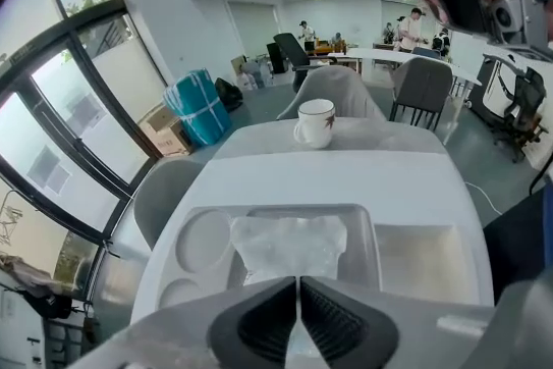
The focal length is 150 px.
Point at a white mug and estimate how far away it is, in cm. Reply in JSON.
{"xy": [316, 123], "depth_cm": 27.4}
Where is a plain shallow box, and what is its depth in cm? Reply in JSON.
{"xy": [426, 260], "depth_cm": 17.2}
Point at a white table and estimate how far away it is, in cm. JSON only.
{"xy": [350, 173], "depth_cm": 27.6}
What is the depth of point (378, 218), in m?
0.216
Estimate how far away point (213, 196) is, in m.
0.310
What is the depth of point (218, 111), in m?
1.666
